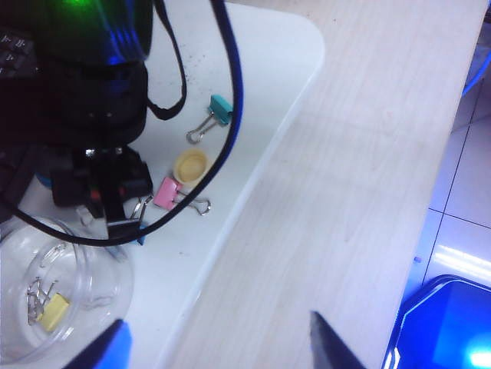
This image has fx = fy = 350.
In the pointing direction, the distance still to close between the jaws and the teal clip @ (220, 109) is 0.250 m.
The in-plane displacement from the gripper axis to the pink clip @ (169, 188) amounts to 0.065 m to the left and 0.072 m down.
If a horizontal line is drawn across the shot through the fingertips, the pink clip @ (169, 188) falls above it.
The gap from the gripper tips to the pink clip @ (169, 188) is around 0.224 m.
